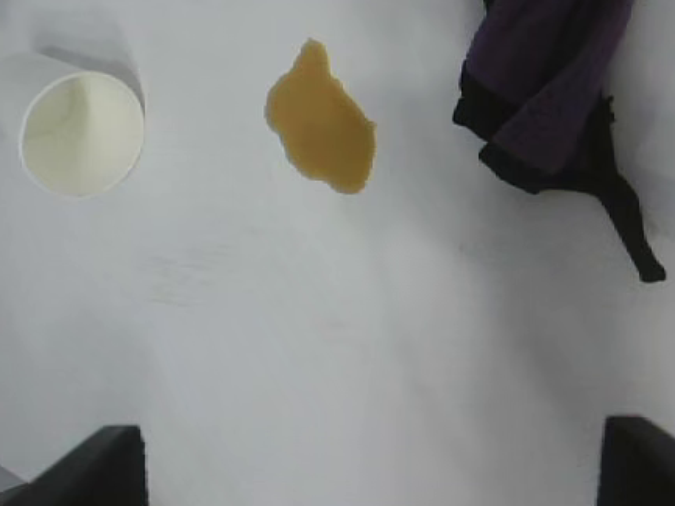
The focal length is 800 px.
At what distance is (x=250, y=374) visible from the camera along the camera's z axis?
1.372 feet

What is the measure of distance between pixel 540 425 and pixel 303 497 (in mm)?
145

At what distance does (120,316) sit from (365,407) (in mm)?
192

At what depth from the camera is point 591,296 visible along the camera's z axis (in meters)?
0.290

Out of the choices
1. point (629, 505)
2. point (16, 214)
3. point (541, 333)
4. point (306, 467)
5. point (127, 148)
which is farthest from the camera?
point (16, 214)

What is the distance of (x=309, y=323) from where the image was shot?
0.386 metres

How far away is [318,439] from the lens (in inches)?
15.33

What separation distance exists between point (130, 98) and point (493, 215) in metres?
0.237

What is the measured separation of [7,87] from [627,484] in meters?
0.396

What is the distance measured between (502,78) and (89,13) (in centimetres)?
29.8

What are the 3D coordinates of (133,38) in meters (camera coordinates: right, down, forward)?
(-0.112, -0.119, 0.450)

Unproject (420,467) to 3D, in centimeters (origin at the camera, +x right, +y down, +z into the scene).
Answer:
(3.6, 9.5, 35.0)

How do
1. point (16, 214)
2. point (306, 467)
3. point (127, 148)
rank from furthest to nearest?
point (16, 214)
point (127, 148)
point (306, 467)

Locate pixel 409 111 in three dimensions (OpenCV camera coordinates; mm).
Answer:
(30, -59, 334)

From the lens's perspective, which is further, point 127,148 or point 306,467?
point 127,148

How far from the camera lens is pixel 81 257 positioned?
51.1 centimetres

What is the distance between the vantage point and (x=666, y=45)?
0.262m

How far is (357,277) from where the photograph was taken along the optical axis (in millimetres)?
362

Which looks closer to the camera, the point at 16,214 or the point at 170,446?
the point at 170,446

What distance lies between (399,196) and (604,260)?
0.307ft

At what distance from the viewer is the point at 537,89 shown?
0.881 feet

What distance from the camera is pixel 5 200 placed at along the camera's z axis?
1.859 ft
